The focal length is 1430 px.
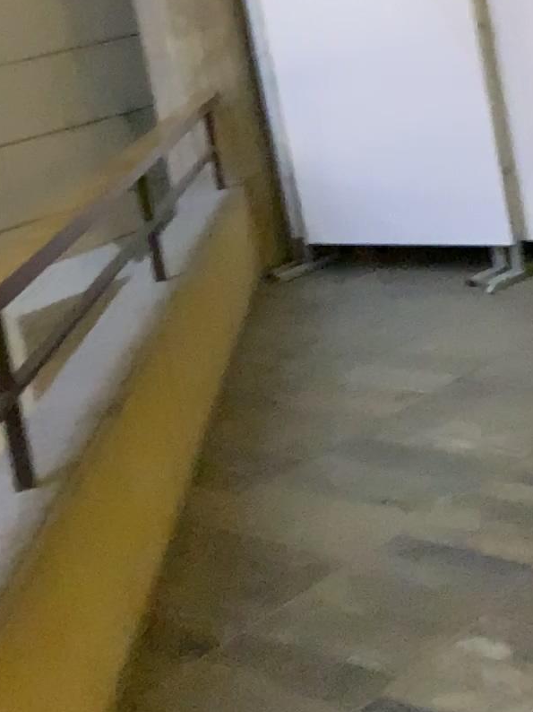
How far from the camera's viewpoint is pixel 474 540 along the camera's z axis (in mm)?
3534

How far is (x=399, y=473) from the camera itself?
4.03 m

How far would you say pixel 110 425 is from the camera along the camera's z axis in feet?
11.6

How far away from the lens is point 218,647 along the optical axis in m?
3.24

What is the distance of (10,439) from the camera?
10.5 ft

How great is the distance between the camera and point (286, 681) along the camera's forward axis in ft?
9.99

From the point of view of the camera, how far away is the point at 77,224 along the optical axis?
3.77m

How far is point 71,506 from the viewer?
3.07 meters
